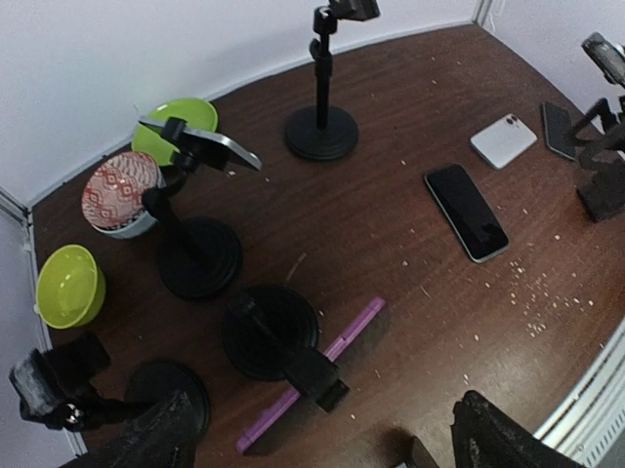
- If the gripper's lateral error is its position minus the phone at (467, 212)'s, with leftward positive in the camera view, is that error negative or positive?
[a] positive
[b] negative
- [a] positive
- Would the phone sit on the right once the photo is rotated through 180 degrees?
[a] no
[b] yes
- [a] no
- Pushed sideways the long way to the frame's border, which border does the red patterned bowl at (111, 195) hit, left or right?
[a] right
[b] left
- [a] right
- If one sentence says the red patterned bowl at (111, 195) is not left of centre and another says the red patterned bowl at (111, 195) is not right of centre, which sentence is correct, the first or the second?
[a] the first
[b] the second
- [b] the second
